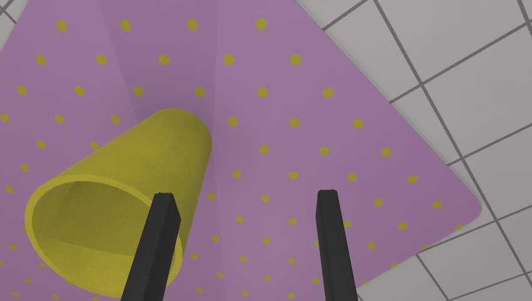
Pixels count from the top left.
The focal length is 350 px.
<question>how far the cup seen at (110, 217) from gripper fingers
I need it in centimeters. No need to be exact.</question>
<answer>11 cm</answer>
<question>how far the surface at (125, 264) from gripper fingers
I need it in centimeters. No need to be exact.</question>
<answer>9 cm</answer>
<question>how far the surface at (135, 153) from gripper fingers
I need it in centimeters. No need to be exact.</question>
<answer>6 cm</answer>
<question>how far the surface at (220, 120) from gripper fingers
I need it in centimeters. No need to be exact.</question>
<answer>11 cm</answer>
